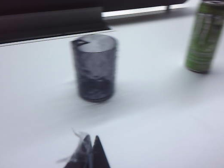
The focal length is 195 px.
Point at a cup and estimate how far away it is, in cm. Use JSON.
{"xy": [94, 67], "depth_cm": 30.7}
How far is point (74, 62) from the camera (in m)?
0.327
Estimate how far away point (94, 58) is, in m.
0.298
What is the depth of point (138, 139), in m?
0.275
